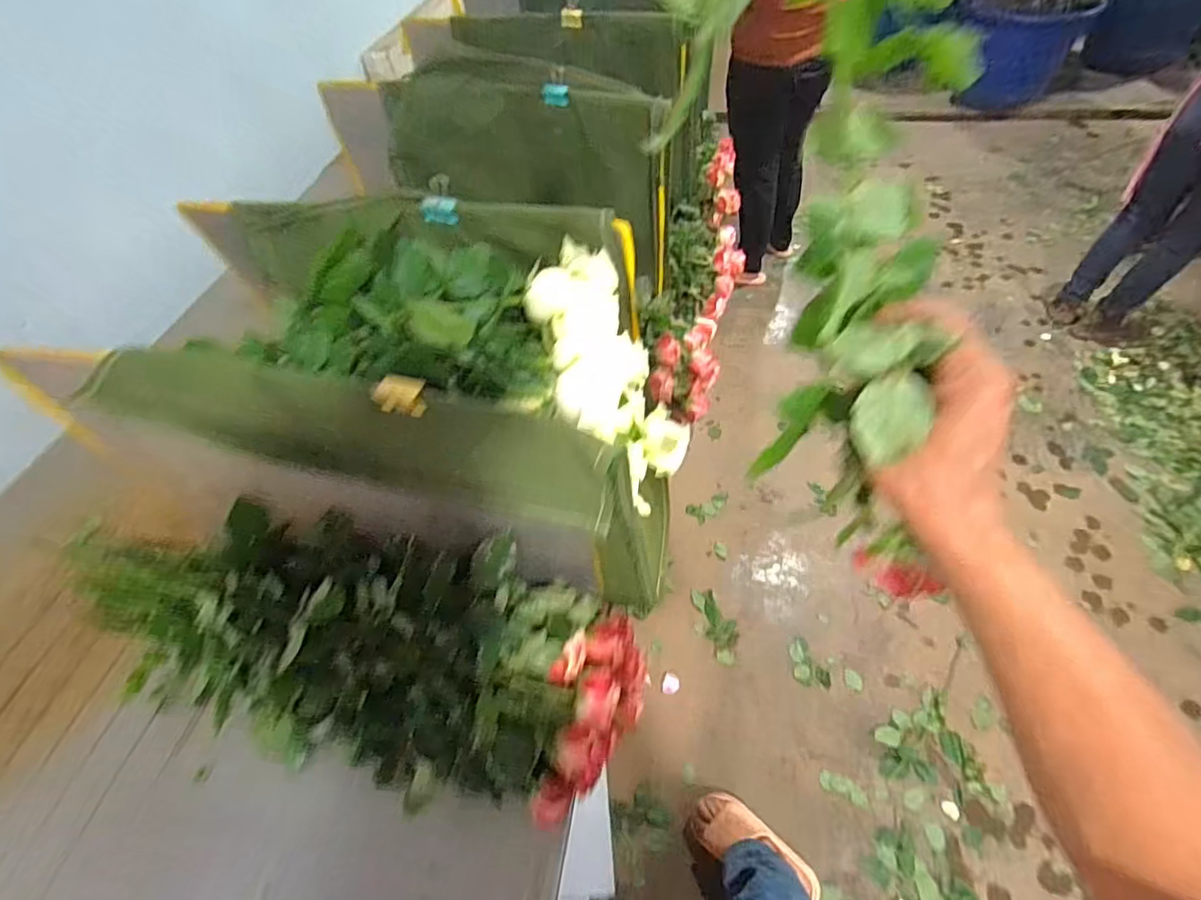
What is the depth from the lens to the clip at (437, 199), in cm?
59.2
